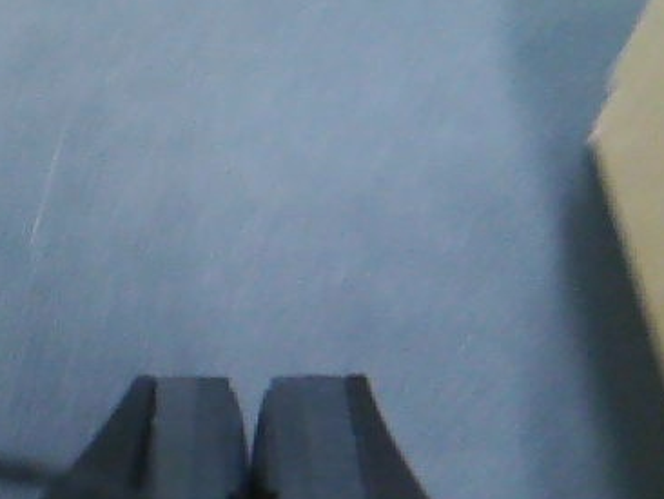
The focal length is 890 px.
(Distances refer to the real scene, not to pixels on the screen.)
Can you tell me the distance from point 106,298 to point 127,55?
13.8 centimetres

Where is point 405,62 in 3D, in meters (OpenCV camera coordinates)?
(0.037, -0.095, 0.458)

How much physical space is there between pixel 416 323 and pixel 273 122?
4.76 inches

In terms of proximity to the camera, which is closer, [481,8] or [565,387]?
[565,387]

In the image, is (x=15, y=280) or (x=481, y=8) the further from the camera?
(x=481, y=8)

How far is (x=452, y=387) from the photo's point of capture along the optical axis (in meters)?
0.375

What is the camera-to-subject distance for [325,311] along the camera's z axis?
387mm

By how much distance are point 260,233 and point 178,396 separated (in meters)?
0.298

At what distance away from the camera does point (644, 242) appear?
1.286 ft

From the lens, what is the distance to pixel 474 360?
0.381 metres

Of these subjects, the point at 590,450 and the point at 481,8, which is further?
the point at 481,8

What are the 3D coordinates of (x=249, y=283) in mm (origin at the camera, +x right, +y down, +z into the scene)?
(-36, 15, 390)

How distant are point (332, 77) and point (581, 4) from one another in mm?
142

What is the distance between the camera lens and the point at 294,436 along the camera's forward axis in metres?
0.099

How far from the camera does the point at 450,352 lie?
38.2cm

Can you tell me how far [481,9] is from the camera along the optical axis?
1.574 feet

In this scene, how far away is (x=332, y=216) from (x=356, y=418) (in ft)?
1.014

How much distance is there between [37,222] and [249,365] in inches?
4.61

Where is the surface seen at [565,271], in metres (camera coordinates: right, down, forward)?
(0.100, 0.009, 0.405)

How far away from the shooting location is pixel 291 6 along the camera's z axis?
47.2 centimetres

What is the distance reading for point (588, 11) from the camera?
0.483 m
